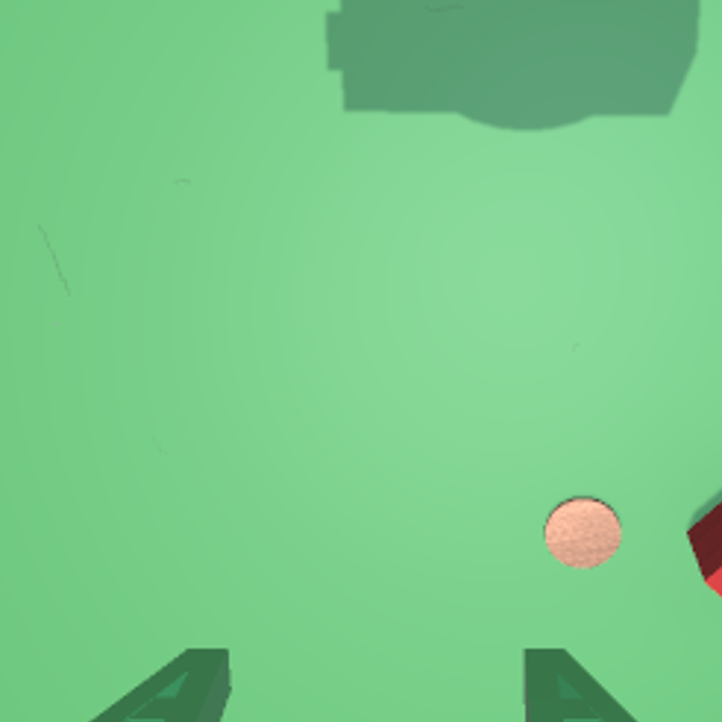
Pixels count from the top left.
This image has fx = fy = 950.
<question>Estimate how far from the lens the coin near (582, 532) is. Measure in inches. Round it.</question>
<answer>12 inches</answer>
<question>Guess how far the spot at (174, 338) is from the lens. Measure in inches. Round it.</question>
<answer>12 inches</answer>
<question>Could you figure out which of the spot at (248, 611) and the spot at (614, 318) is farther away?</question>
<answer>the spot at (248, 611)</answer>
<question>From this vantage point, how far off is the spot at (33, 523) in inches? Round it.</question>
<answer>13 inches</answer>
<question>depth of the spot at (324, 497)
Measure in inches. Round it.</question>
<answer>12 inches</answer>
